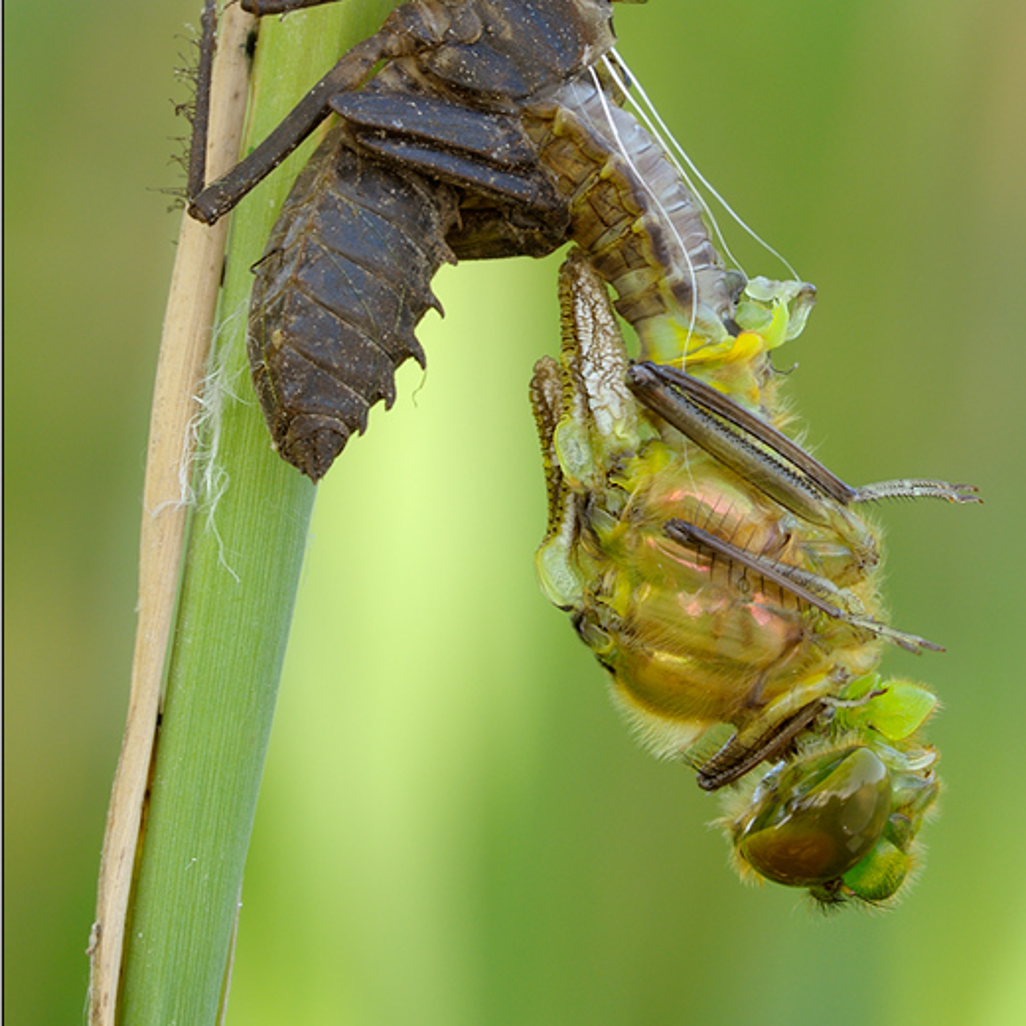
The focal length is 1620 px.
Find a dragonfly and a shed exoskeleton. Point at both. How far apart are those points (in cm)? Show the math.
Dragonfly: at (738, 594), depth ≈ 5.3 cm
Shed exoskeleton: at (460, 133), depth ≈ 5.2 cm
Difference in the image plane ≈ 1.8 cm
Depth difference = 5.3 − 5.2 = 0.1 cm
Total distance = √(difference in the image plane² + depth difference²) = √(1.8² + 0.1²) = 1.8 cm
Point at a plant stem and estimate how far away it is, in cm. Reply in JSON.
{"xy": [233, 456], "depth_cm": 4.9}
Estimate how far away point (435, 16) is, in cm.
5.2
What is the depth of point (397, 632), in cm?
6.2
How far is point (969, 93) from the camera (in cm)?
7.2
